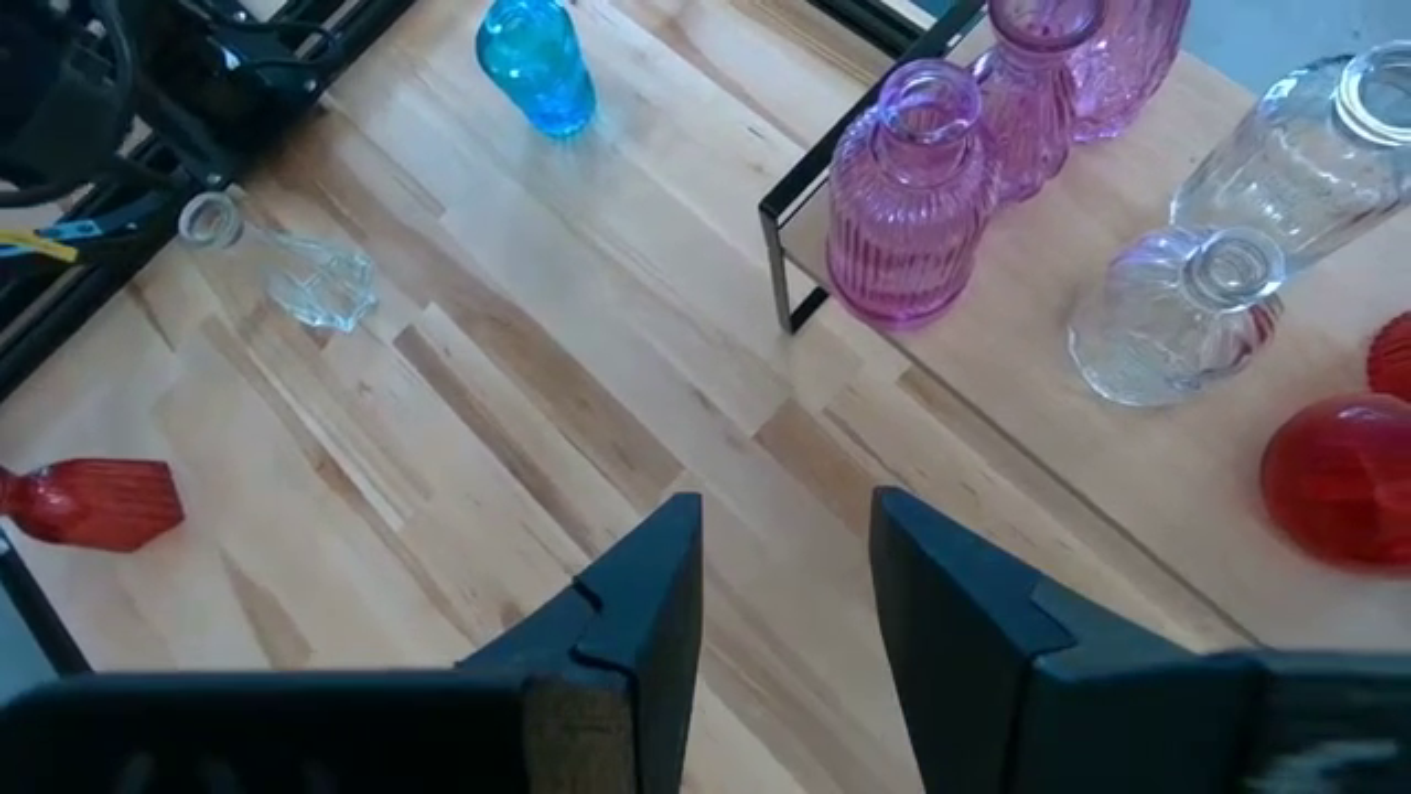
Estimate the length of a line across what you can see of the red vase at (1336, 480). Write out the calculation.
Real size ≈ 6.2 cm
Edge pixels: (1336, 398), (1336, 565)
Size in the image = 565 - 398 = 167 px
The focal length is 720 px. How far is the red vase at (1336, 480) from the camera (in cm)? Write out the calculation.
Distance = focal length · real size / size in the image = 720 · 6.2 / 167 = 26.7 cm
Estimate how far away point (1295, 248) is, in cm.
26.9
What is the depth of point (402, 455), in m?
0.51
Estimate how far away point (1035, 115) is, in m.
0.26
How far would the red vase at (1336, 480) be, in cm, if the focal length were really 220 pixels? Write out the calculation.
Distance = focal length · real size / size in the image = 220 · 6.2 / 167 = 8.2 cm
